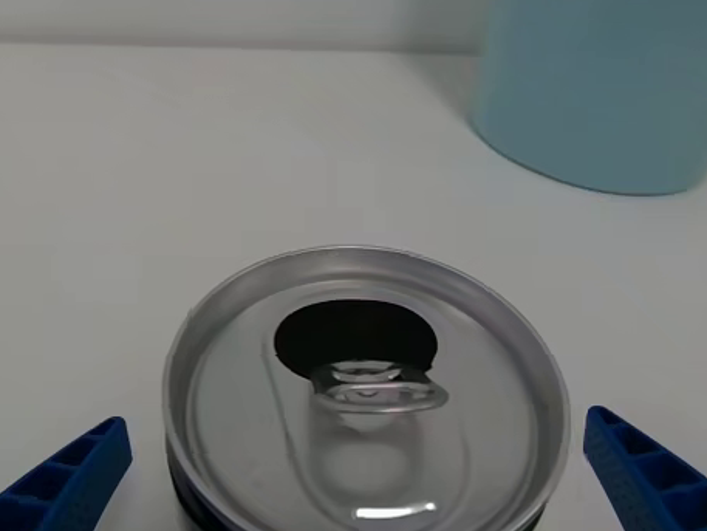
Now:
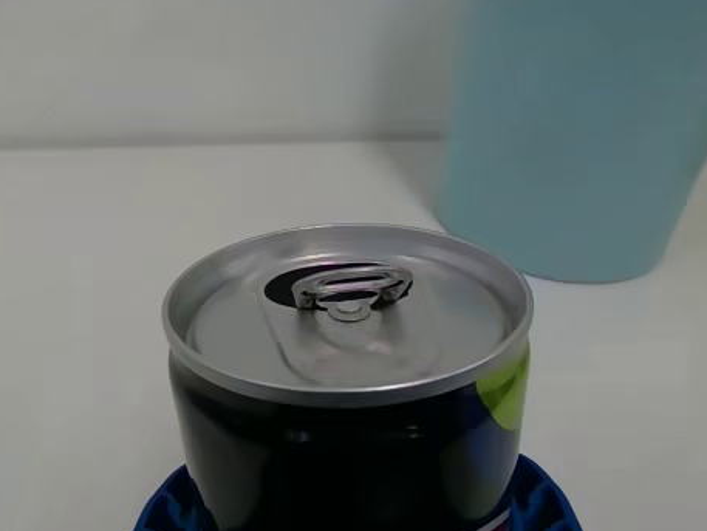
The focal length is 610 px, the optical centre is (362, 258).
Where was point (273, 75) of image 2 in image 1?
out of view
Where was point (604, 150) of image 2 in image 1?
[661, 43]
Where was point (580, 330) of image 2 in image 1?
[622, 236]
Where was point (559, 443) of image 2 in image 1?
[598, 337]
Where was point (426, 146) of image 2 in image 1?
[462, 59]
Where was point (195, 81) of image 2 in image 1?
out of view
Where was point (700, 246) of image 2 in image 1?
out of view
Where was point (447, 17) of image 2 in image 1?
out of view
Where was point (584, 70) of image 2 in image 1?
out of view
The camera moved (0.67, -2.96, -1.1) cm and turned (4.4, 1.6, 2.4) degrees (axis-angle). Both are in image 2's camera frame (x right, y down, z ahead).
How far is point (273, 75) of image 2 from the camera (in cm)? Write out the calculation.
In image 1: out of view, so can't triangulate
Depth by eye ≈ 44.6 cm
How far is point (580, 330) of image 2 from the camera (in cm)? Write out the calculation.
In image 1: (622, 236)
Lens distortion: small
With the camera's turn undone = (622, 236) rotated by (-4.4, -1.6, -2.4) degrees = (602, 272)
Parallax in y = 272 − 330 = -58 px
Pixels from centre = 272 − 258 = 14 px
Depth = (focal length × move down − pixels from centre × move ahead) / parallax = (610 × (-2.96) − 14 × (-1.1)) / (-58) = (-1805.6 − (-15.4)) / (-58) = -1790.2 / (-58) = 30.9 cm
